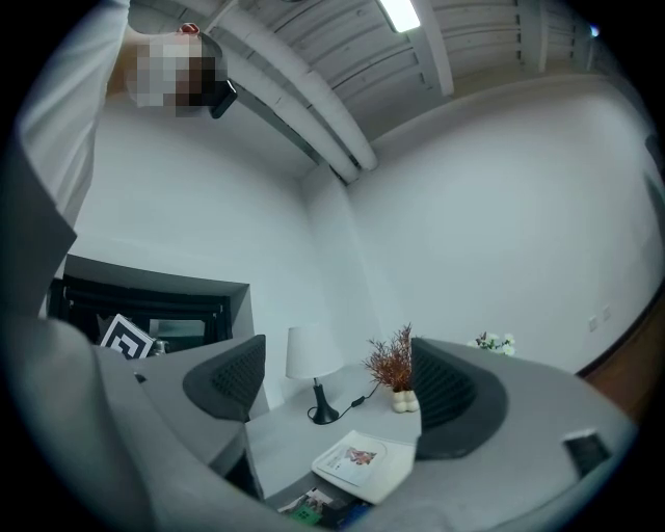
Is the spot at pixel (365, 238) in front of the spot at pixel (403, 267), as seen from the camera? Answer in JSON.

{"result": false}

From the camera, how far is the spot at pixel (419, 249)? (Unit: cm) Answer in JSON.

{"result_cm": 105.8}

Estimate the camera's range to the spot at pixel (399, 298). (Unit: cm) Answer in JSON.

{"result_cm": 109.1}

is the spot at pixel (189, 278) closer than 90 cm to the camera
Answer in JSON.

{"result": true}

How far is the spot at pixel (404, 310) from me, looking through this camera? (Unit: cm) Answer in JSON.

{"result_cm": 105.7}

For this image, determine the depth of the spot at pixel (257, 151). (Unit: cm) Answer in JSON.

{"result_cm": 116.8}

